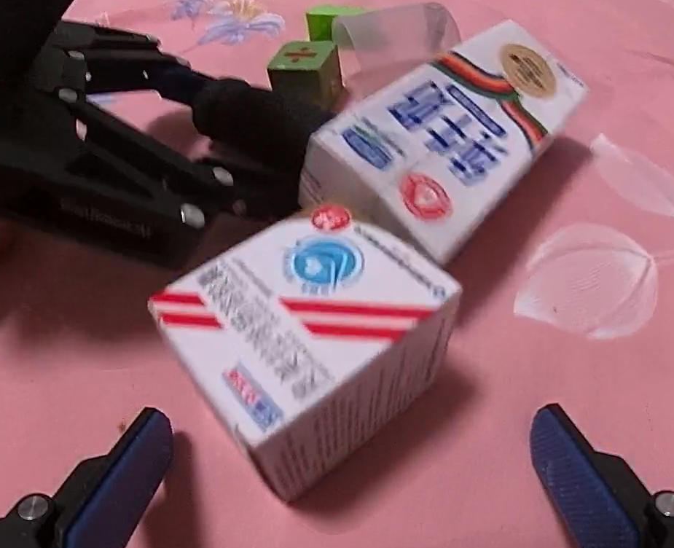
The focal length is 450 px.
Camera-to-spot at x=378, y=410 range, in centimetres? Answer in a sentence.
The camera sees the spot at x=378, y=410 at a depth of 10.1 centimeters.
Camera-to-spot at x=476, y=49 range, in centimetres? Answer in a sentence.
The camera sees the spot at x=476, y=49 at a depth of 14.5 centimeters.
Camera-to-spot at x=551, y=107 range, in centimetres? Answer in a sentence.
The camera sees the spot at x=551, y=107 at a depth of 14.4 centimeters.
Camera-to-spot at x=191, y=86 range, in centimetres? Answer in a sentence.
The camera sees the spot at x=191, y=86 at a depth of 18.9 centimeters.
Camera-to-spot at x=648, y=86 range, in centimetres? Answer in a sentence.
The camera sees the spot at x=648, y=86 at a depth of 21.4 centimeters.
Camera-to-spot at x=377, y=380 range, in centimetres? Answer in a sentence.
The camera sees the spot at x=377, y=380 at a depth of 8.9 centimeters.
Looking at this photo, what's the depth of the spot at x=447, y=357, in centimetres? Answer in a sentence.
The z-distance from the camera to the spot at x=447, y=357 is 12.4 centimeters.
